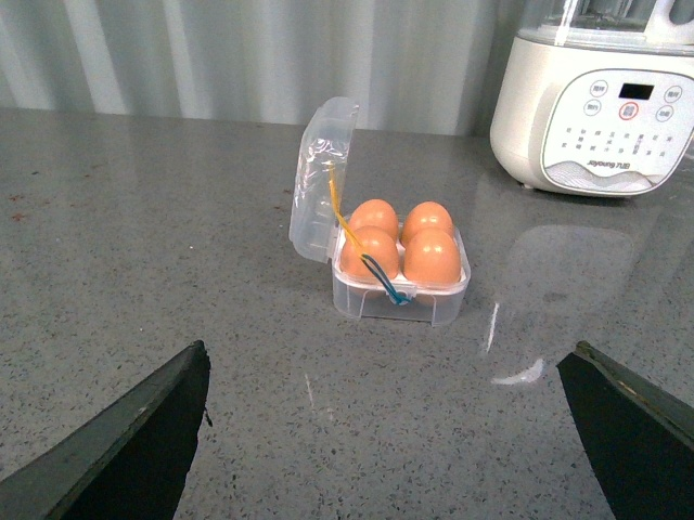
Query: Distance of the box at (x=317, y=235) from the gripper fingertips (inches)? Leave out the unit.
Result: 8
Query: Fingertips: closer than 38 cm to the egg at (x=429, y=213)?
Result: yes
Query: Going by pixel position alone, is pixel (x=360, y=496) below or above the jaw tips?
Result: below
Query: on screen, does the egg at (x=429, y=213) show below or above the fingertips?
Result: above
